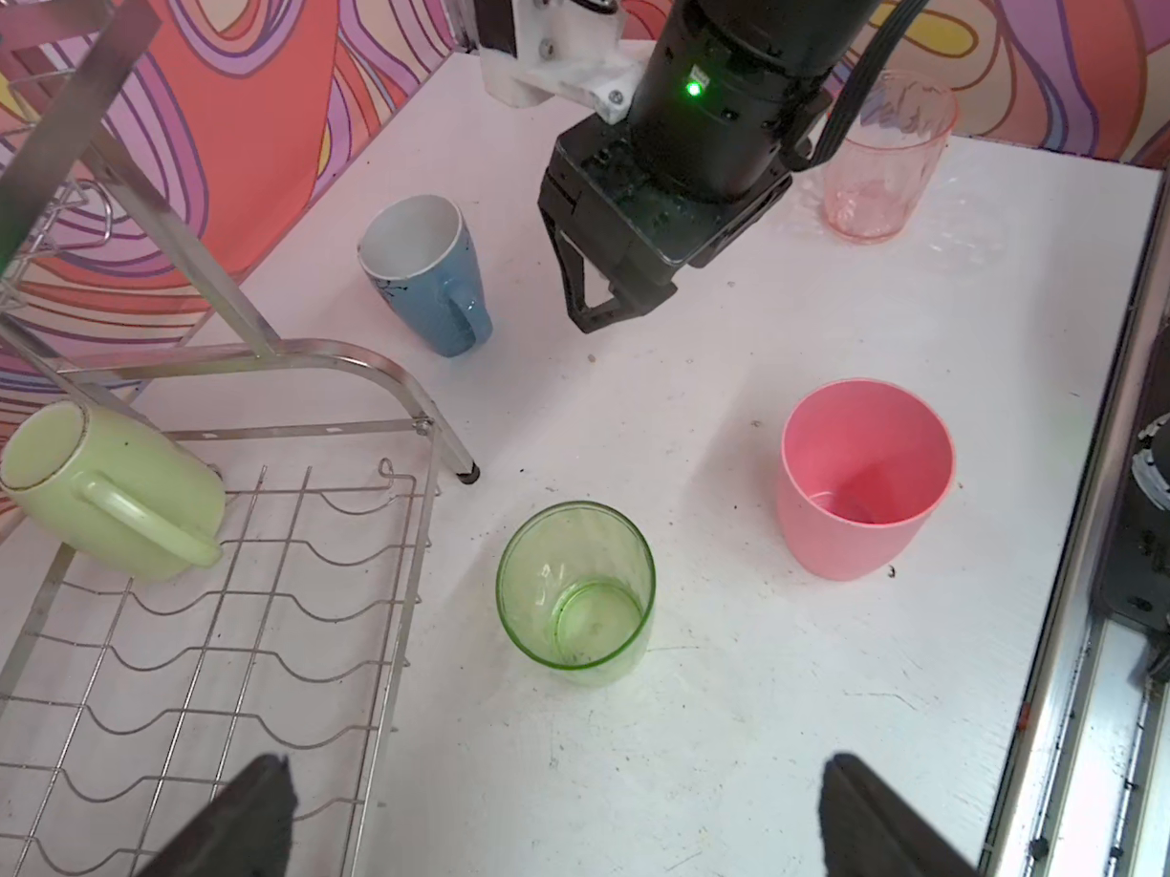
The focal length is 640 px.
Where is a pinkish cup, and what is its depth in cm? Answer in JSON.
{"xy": [886, 156], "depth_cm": 43.2}
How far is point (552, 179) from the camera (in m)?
0.255
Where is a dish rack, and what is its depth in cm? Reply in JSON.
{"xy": [277, 352], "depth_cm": 36.4}
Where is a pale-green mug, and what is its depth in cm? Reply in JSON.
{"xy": [117, 487], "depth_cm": 36.5}
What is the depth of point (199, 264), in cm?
31.2
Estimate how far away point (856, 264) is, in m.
0.499
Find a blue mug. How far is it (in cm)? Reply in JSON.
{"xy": [425, 275], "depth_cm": 44.9}
